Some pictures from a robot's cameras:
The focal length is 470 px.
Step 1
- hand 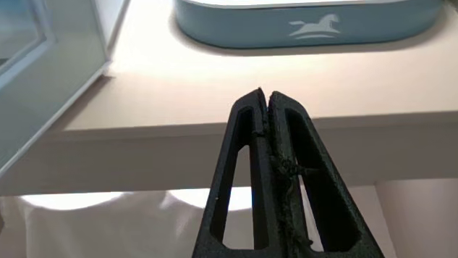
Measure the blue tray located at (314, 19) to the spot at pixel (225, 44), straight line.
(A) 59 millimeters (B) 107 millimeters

B

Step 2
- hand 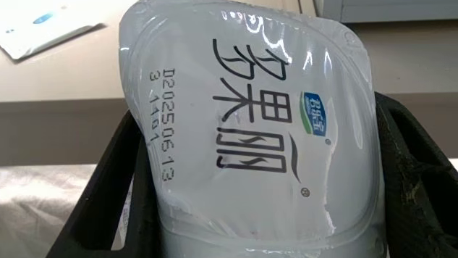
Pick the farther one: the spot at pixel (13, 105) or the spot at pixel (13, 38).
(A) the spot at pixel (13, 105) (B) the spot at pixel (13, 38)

B

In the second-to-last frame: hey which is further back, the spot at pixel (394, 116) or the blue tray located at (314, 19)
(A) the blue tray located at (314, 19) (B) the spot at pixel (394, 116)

A

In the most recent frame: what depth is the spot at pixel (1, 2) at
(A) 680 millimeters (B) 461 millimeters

A

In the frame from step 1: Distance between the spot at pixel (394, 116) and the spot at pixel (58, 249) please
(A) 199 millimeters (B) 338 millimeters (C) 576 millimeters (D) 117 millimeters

C

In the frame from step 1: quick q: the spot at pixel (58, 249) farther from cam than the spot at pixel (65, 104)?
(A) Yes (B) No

A

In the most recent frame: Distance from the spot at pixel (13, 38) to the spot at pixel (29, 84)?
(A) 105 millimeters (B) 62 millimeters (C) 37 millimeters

A

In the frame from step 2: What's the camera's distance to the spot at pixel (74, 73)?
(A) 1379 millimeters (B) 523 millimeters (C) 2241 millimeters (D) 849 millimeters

B

